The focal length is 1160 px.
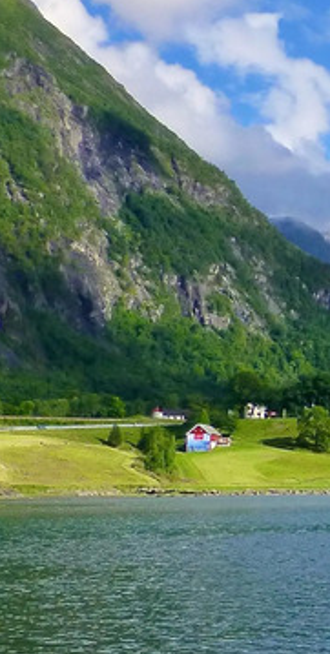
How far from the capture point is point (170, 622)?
7465cm

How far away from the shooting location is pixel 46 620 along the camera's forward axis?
74685mm

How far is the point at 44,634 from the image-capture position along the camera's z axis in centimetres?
6958

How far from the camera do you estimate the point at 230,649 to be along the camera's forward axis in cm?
6518

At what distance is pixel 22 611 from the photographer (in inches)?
3082

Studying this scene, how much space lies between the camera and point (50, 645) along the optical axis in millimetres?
66184

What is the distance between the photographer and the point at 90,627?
238ft

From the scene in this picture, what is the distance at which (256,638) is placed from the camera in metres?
68.4
